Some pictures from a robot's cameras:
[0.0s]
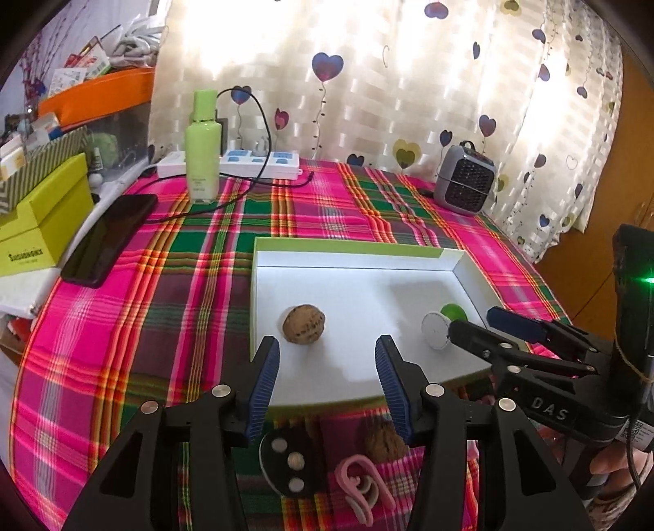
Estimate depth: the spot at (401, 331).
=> about 21.3 cm
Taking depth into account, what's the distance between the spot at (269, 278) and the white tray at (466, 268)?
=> about 22.3 cm
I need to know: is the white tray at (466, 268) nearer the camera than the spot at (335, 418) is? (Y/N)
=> N
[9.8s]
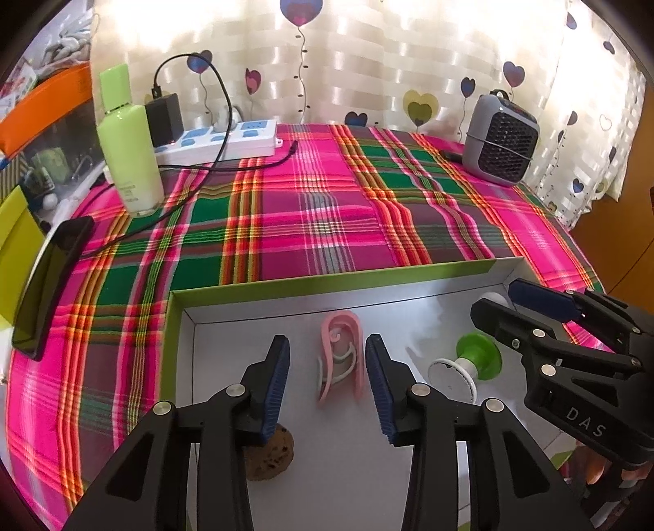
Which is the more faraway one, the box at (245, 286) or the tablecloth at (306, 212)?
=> the tablecloth
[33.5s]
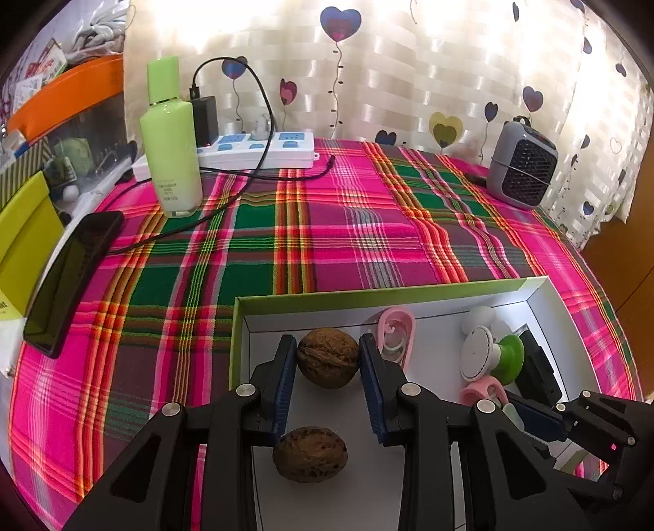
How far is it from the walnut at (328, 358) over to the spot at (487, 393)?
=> about 9.2 cm
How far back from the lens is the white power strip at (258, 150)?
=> about 26.1 cm
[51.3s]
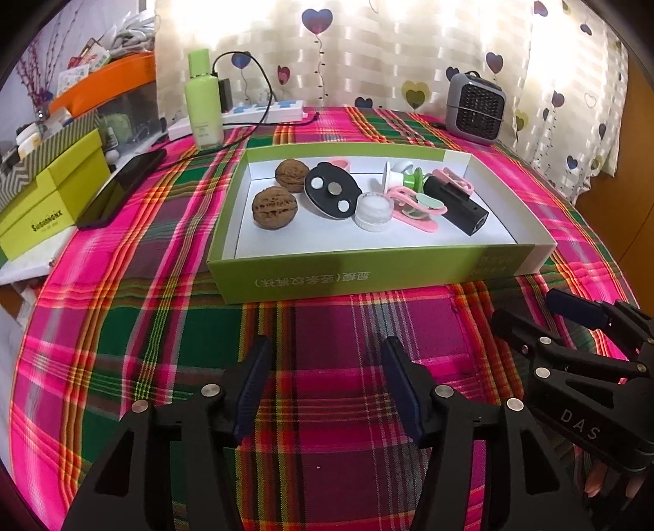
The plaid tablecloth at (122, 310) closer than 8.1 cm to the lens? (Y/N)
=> N
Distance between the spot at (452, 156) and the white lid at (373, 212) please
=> about 14.2 cm
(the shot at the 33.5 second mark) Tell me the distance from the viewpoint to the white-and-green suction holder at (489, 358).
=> about 11.4 cm
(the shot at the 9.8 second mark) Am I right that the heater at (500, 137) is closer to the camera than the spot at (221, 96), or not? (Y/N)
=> Y
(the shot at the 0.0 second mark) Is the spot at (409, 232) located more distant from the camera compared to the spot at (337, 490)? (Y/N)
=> Y
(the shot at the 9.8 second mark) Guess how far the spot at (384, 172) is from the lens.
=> about 26.7 cm
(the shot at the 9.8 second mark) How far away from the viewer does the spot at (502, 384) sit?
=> about 12.6 cm
